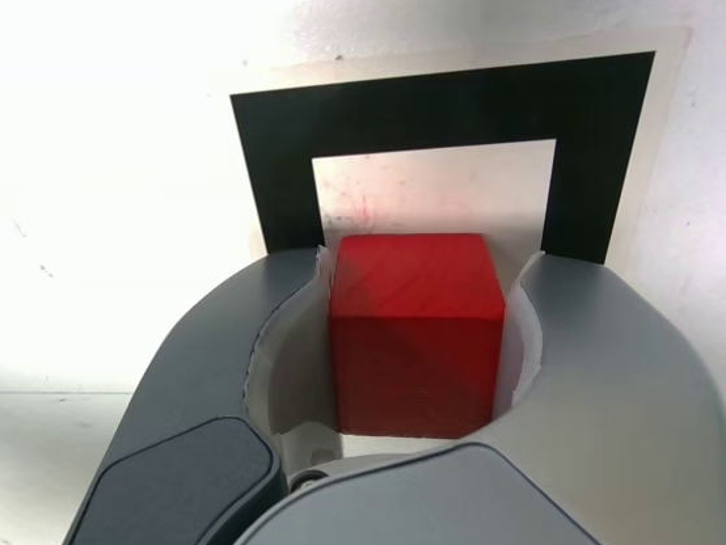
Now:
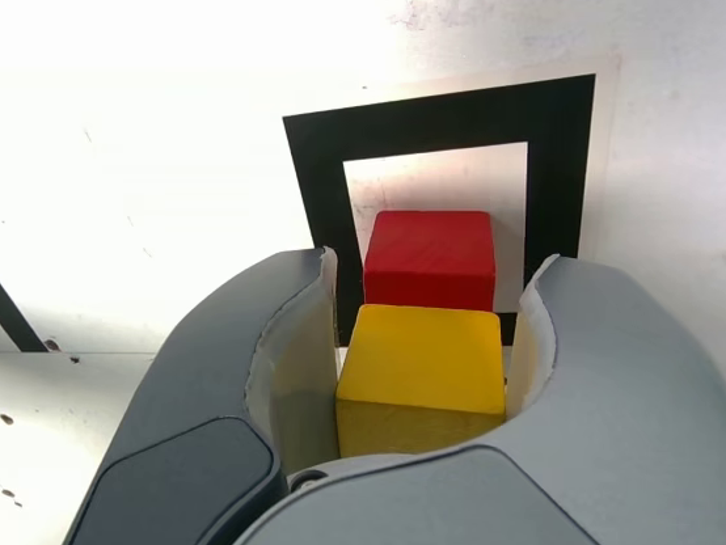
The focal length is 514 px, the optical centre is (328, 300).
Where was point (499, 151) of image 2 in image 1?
[517, 152]
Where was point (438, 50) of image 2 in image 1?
[449, 9]
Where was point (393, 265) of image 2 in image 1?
[385, 303]
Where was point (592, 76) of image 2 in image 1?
[651, 55]
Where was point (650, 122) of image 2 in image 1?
[715, 119]
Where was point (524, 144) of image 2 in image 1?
[552, 143]
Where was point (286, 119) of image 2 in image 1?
[235, 98]
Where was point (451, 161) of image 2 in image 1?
[455, 163]
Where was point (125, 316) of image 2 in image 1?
[21, 349]
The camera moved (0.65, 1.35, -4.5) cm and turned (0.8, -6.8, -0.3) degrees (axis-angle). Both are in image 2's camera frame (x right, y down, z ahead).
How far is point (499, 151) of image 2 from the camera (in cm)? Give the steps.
Same point in image 1: (517, 152)
Lens distortion: small
With the camera's turn undone = (517, 152) rotated by (-0.8, 6.8, 0.3) degrees = (590, 153)
Shift in x = 590 − 499 = 91 px
Pixels from centre = 590 − 328 = 262 px
Depth = (focal length × move right − pixels from centre × move ahead) ÷ shift = (514 × 0.65 − 262 × (-4.5)) ÷ 91 = (334.1 − (-1179)) ÷ 91 = 1513.1 ÷ 91 = 16.6 cm
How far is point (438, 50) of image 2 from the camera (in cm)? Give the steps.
Same point in image 1: (449, 9)
Lens distortion: small
With the camera's turn undone = (449, 9) rotated by (-0.8, 6.8, 0.3) degrees = (516, 9)
Shift in x = 516 − 438 = 78 px
Pixels from centre = 516 − 328 = 188 px
Depth = (focal length × move right − pixels from centre × move ahead) ÷ shift = (514 × 0.65 − 188 × (-4.5)) ÷ 78 = (334.1 − (-846)) ÷ 78 = 1180.1 ÷ 78 = 15.1 cm
